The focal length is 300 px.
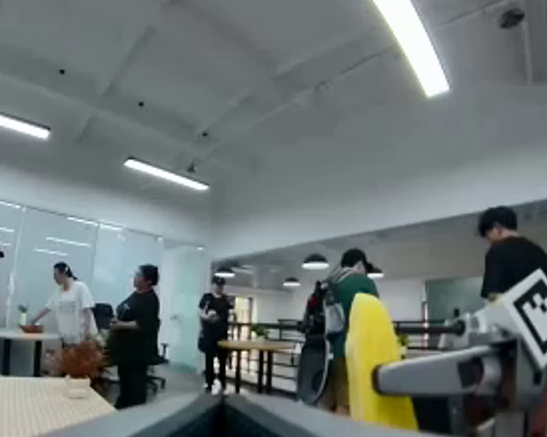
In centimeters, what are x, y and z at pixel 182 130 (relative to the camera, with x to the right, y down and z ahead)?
(-127.9, -129.7, 415.8)

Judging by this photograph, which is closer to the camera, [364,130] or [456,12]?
[456,12]

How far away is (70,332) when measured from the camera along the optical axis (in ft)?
8.680

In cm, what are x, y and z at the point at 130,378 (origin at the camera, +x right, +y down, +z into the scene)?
(-128.7, 150.0, 235.8)

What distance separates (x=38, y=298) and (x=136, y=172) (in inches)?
100.17

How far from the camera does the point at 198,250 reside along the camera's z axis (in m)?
5.468

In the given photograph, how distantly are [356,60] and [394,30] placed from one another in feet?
5.401

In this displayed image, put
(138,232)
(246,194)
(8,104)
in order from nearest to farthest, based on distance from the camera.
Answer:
(8,104) < (138,232) < (246,194)

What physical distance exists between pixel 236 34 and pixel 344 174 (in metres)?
2.298

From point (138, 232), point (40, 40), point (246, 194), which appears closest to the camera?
point (40, 40)

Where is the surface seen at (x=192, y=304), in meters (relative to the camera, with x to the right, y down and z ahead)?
(-1.411, 1.536, 5.073)

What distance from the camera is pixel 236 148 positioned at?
4.899m

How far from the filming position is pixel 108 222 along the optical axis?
4.076 metres

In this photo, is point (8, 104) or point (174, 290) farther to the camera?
point (174, 290)

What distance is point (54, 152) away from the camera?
362.2 cm

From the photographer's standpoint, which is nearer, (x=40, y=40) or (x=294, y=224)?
(x=40, y=40)

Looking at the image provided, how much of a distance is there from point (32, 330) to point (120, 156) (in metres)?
3.021

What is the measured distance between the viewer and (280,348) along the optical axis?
342.7 centimetres

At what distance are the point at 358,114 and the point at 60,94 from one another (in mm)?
3895

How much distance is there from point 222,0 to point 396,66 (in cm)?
206.8

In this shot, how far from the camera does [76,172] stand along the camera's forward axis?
384.1cm

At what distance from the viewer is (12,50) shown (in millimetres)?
2373

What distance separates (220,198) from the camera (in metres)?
5.810
